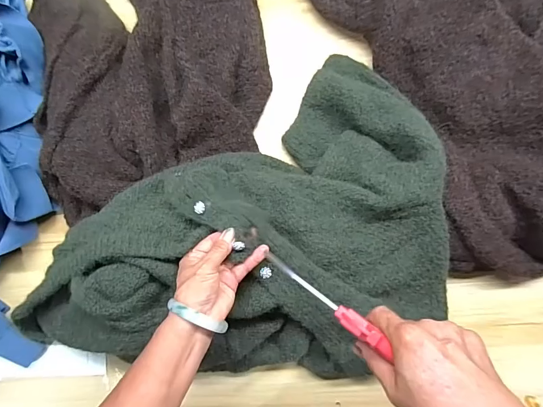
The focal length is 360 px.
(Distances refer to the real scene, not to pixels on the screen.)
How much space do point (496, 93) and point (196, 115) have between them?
1.297ft

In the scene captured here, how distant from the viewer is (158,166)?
47.3 cm

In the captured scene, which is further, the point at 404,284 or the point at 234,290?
the point at 404,284

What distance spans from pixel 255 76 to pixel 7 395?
69.2cm

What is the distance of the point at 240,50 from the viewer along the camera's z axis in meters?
0.516

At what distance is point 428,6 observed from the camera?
0.509m

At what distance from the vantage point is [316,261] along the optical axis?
0.462m

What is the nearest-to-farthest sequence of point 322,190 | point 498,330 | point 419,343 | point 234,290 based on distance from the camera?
point 419,343 < point 234,290 < point 322,190 < point 498,330

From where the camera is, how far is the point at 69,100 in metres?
0.468

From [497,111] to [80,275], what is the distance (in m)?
0.586

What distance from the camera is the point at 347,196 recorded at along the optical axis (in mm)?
463

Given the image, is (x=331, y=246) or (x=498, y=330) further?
(x=498, y=330)

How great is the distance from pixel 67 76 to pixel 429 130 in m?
0.505

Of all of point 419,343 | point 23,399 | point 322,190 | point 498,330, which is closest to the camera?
point 419,343

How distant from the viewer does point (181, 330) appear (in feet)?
1.191

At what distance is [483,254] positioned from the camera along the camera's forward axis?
49.2 centimetres

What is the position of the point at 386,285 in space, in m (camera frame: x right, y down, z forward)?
(0.147, 0.107, 0.483)

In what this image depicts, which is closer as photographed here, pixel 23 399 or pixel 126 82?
pixel 126 82

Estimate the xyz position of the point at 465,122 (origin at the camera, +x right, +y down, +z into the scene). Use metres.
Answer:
(0.261, -0.111, 0.521)

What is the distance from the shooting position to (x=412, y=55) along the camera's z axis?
1.712ft

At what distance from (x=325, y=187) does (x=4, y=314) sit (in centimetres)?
50.7

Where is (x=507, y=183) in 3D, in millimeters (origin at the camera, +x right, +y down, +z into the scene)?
(296, -26, 492)

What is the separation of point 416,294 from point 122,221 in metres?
0.402
